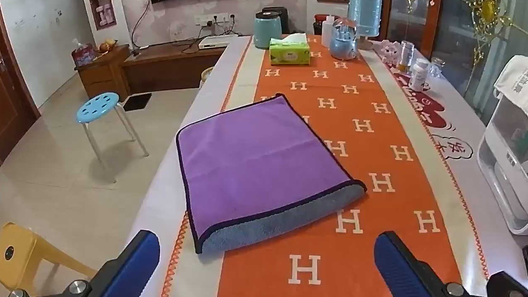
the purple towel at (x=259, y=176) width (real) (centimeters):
28.9
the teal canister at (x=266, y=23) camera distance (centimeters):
86.9
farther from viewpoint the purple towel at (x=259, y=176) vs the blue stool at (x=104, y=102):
blue stool
